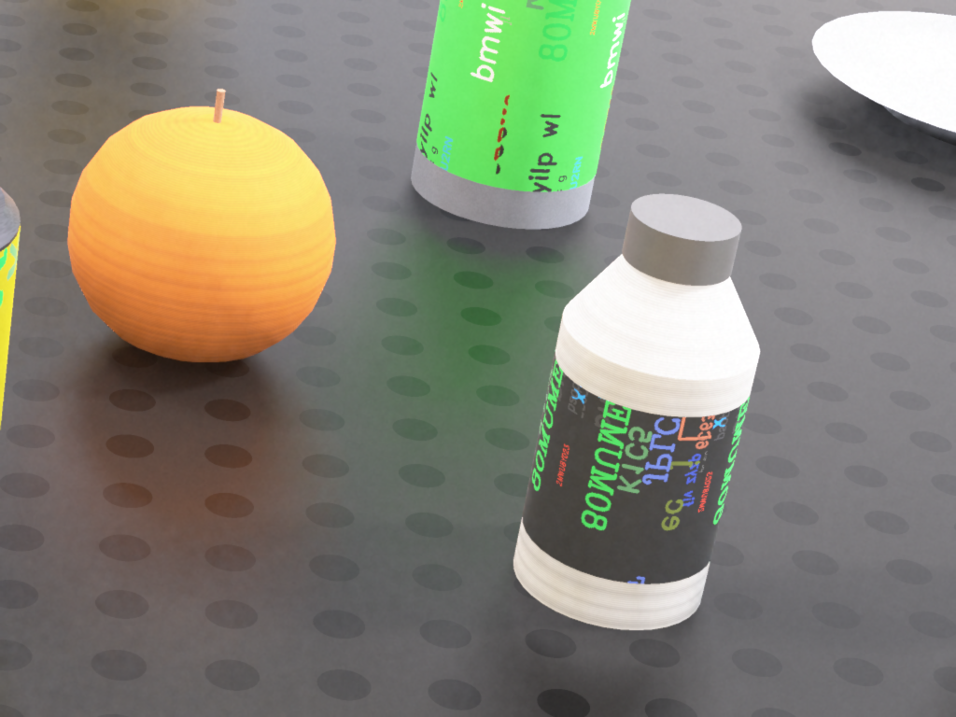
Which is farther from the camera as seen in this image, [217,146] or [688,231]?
[217,146]

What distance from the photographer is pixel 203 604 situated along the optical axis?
0.71 m

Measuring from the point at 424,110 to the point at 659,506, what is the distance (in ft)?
1.00

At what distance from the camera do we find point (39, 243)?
891mm

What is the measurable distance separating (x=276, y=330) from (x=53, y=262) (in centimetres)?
10.7

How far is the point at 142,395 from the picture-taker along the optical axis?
0.81 meters

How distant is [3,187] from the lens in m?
0.93

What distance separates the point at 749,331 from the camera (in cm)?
71.5

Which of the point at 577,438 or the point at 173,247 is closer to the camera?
the point at 577,438

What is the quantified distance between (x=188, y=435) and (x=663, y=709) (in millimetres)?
177

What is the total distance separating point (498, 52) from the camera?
94.2cm

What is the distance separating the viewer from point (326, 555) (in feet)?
2.43

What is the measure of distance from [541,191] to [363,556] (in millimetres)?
258

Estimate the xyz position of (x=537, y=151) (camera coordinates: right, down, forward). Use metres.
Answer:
(0.021, -0.075, 0.957)

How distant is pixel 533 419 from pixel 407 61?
12.40 inches

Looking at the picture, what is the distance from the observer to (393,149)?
1.02m

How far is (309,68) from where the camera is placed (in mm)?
1084

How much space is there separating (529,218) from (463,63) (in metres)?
0.06

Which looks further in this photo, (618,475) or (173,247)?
(173,247)

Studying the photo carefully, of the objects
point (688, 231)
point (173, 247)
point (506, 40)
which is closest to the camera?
point (688, 231)

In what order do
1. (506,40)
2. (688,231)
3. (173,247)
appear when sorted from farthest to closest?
(506,40), (173,247), (688,231)

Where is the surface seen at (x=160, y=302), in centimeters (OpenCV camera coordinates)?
(-9.5, -1.7, 79.2)

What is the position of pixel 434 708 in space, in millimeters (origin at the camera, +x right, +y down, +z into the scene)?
(-11, 90, 680)
